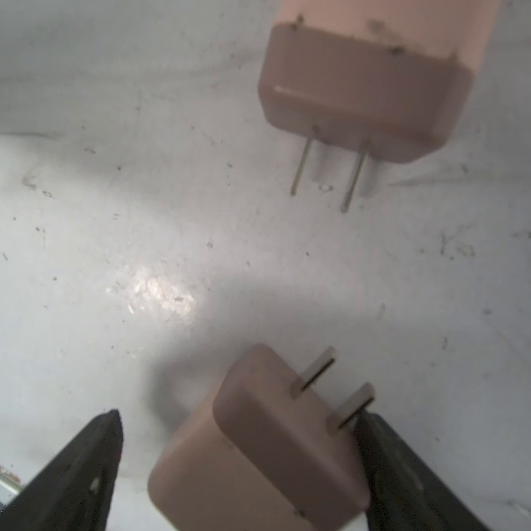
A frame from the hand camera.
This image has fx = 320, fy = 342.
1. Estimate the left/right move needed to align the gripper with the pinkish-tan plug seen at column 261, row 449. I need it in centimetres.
right 0.5cm
